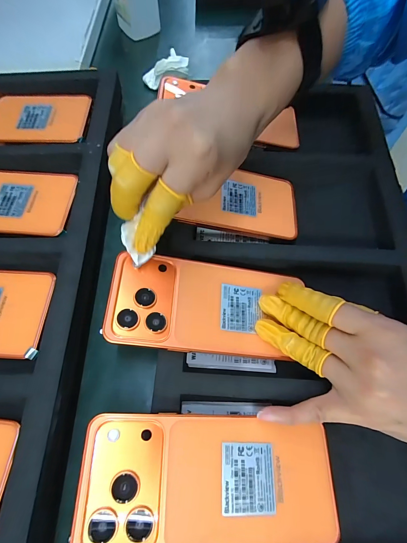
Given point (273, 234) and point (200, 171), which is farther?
point (273, 234)

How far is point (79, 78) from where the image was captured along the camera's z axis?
33.6 centimetres

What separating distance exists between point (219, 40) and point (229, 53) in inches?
1.41

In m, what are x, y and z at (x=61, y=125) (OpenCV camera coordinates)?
(-0.160, -0.159, 0.316)

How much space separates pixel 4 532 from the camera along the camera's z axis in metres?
0.135

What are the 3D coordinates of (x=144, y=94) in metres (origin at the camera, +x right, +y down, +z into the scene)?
(-0.082, -0.242, 0.402)

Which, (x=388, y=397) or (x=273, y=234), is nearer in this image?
(x=388, y=397)

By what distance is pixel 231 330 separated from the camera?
0.672ft

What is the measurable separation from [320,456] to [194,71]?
1.589 feet

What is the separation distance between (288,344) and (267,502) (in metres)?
0.102

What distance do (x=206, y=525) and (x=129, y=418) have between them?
0.252 ft

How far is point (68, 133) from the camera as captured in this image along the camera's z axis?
31.1 centimetres

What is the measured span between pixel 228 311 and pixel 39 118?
0.313 metres

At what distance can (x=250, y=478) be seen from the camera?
0.158 meters

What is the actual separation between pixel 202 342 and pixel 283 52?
0.708ft

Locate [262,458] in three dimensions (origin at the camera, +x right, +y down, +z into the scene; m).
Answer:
(0.039, 0.125, 0.164)

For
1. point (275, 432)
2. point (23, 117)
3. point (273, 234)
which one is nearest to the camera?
point (275, 432)

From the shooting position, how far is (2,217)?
0.260 m

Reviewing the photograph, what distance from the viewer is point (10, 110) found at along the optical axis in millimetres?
327

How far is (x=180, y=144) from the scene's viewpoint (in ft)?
0.542

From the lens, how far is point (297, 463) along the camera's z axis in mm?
173

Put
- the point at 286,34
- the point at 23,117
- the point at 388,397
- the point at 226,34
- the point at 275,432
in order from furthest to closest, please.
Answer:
the point at 226,34 → the point at 23,117 → the point at 286,34 → the point at 275,432 → the point at 388,397

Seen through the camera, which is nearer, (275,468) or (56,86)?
(275,468)
